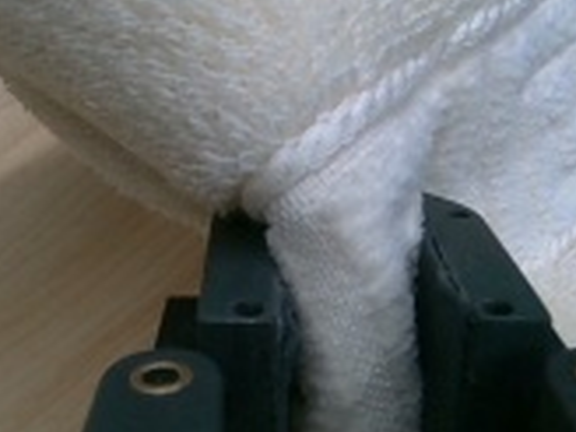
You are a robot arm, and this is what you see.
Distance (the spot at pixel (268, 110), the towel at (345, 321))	0.026 m
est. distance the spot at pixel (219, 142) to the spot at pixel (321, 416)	0.034 m
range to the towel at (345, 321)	0.089 m
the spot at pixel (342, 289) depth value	0.089 m
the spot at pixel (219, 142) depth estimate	0.086 m
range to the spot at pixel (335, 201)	0.088 m
